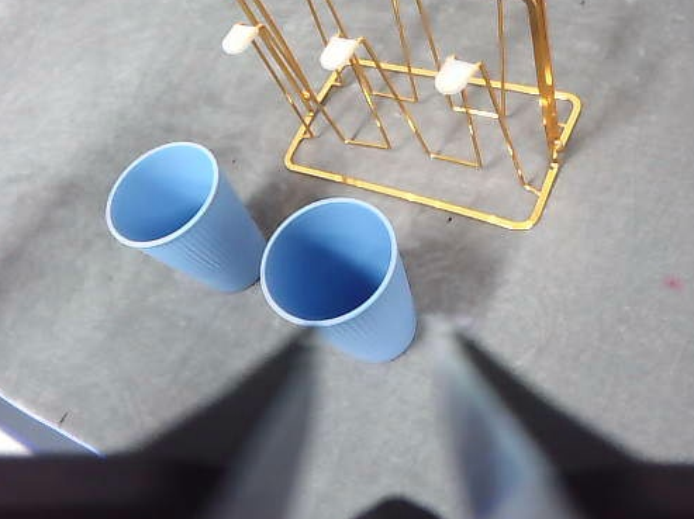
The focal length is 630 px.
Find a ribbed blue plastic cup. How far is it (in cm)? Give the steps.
Pixel: (335, 279)
Endpoints: (275, 233), (414, 309)
Apparent size = sqrt((414 - 275)^2 + (309 - 233)^2) = 158 px
True size ≈ 10.2 cm
Depth = focal length * true size / apparent size = 630 * 10.2 / 158 = 40.7 cm
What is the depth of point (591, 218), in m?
0.449
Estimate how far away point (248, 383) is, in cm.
9.7
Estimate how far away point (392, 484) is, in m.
0.395
